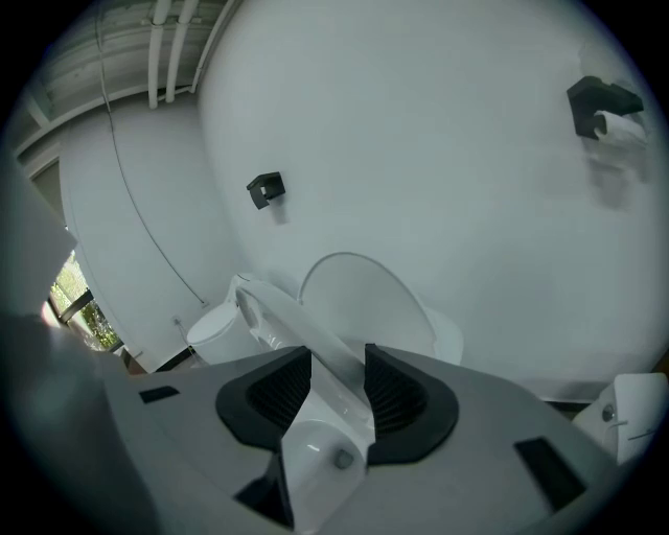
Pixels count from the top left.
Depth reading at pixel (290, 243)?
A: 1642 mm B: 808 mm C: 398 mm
B
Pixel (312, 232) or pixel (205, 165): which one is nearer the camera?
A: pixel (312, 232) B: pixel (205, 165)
A
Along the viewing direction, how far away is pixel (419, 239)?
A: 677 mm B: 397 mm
B
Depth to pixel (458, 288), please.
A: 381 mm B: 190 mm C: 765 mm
A
